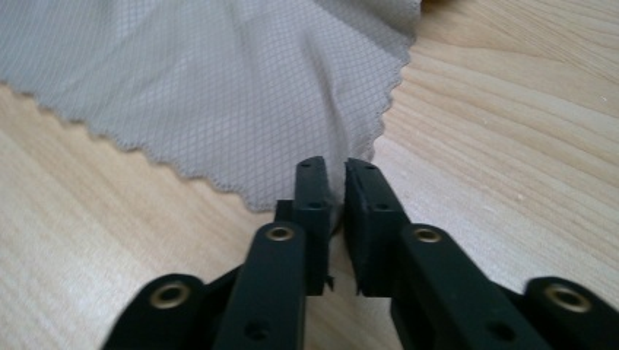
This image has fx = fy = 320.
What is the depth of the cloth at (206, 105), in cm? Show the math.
Real span ≈ 14.4 cm
Edges: (41, 105), (389, 105)
Apparent span = 389 - 41 = 348 px
Depth = focal length * real span / apparent span = 320 * 14.4 / 348 = 13.2 cm
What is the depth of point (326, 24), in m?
0.152
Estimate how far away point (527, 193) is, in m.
0.117
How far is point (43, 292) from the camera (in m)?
0.100
